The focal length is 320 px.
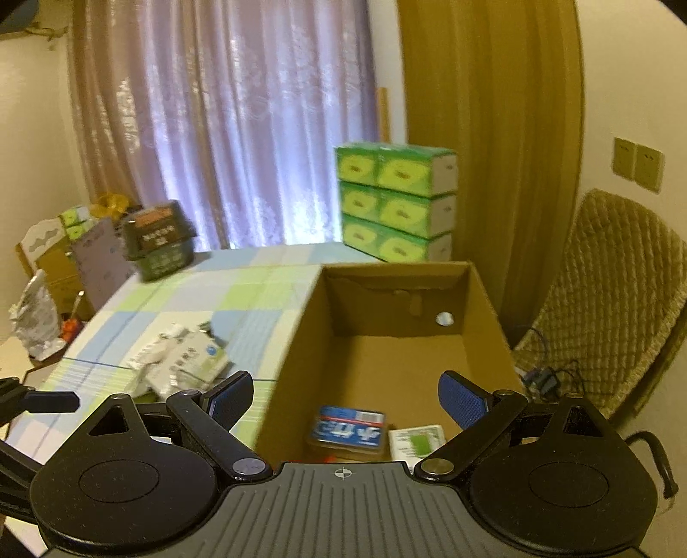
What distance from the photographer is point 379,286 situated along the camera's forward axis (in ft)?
1.48

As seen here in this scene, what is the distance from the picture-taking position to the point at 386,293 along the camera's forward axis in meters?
0.46

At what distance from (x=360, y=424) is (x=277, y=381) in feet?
0.39

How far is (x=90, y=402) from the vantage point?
0.41 metres

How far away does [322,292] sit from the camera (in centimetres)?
44.3

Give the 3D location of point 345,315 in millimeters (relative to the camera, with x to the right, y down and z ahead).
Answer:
(5, 27, 490)

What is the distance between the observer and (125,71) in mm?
1134

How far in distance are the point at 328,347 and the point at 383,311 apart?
98mm

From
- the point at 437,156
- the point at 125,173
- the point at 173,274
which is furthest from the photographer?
the point at 125,173

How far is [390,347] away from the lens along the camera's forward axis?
1.575ft

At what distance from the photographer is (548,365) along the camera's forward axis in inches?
29.76

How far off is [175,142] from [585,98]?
1750 mm

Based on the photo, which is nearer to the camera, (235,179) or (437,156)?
(437,156)

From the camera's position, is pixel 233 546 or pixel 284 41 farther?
pixel 284 41

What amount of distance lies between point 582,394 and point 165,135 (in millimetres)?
2010

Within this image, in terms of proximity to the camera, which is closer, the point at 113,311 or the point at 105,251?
the point at 113,311

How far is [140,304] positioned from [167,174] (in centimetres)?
116.9

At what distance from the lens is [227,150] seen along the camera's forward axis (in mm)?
1451

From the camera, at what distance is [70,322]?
3.193 feet

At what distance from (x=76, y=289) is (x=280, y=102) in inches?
50.30

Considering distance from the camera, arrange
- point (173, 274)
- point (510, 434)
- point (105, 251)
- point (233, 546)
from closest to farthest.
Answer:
point (233, 546)
point (510, 434)
point (173, 274)
point (105, 251)

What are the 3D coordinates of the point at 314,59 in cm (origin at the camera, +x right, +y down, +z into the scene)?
(-13.2, -111.7, 120.2)

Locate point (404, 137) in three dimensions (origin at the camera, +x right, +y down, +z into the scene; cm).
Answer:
(14.7, -37.7, 68.1)
